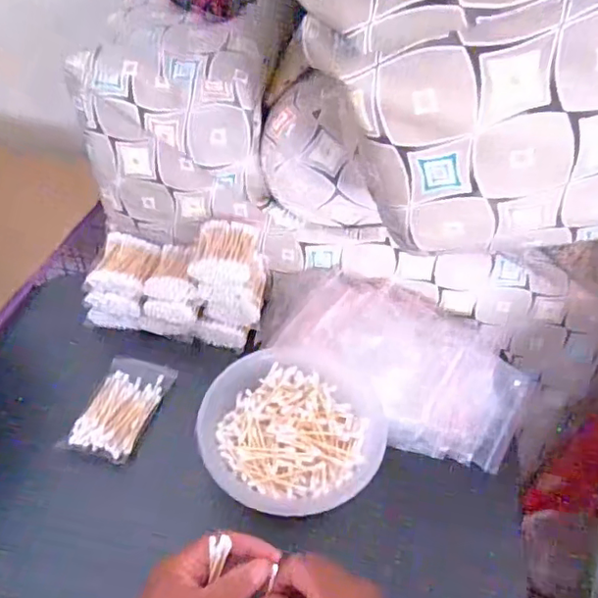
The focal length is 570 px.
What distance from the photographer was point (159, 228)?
2.096 feet

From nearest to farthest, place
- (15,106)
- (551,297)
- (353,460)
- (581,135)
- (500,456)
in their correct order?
(581,135), (353,460), (500,456), (551,297), (15,106)

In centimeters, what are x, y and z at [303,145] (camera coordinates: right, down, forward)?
(0.4, -14.7, 54.1)

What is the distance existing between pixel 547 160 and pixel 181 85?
12.72 inches

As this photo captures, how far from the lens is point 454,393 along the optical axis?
0.575 m

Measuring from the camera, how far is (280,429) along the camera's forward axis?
20.09 inches

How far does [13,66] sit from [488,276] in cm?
76.6

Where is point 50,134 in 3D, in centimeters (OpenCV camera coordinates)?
(-41.6, -27.5, 94.6)

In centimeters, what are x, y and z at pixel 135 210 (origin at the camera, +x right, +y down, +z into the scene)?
(-18.1, -9.8, 62.7)

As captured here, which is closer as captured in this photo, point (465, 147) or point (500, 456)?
point (465, 147)

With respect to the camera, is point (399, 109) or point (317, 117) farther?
point (317, 117)

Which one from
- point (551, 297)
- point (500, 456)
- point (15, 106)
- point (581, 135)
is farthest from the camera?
point (15, 106)

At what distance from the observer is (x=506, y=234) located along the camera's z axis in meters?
0.423

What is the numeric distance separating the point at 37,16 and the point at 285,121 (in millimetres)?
561

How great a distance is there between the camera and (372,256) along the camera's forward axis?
63.1 centimetres

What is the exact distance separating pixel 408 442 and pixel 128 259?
0.353 m

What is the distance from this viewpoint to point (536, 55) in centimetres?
32.1

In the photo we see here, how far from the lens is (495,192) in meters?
0.386

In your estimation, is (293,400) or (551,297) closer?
(293,400)

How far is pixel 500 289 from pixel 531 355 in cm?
11.1

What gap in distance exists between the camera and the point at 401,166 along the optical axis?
386mm

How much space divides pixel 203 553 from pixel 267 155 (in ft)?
1.200

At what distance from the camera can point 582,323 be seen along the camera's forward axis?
66.1 centimetres
